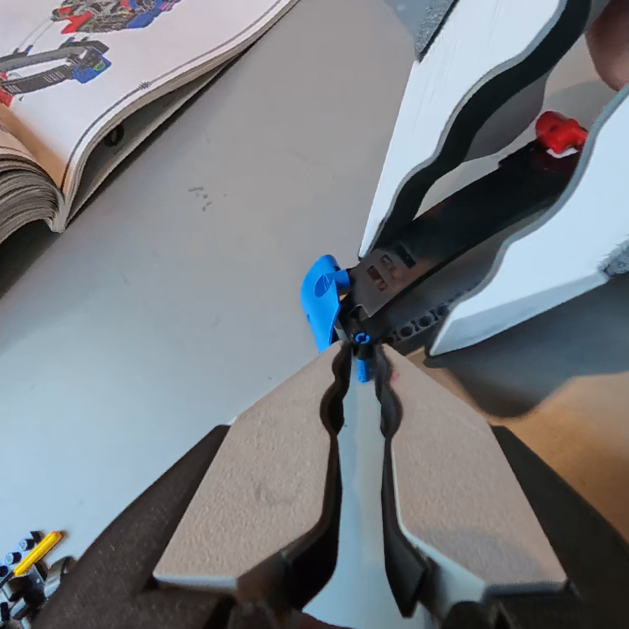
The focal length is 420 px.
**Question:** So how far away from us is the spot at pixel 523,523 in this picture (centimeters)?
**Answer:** 6.3 cm from the camera.

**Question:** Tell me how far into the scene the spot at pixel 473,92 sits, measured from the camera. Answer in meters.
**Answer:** 0.118 m or so.

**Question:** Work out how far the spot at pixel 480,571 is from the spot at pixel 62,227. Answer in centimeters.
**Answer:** Approximately 26.4 cm.

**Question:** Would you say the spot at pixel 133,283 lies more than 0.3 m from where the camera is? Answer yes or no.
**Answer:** No

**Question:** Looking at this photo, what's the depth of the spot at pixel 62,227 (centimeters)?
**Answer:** About 25.2 cm from the camera.

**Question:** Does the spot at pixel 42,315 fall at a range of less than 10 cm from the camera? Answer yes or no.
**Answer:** No

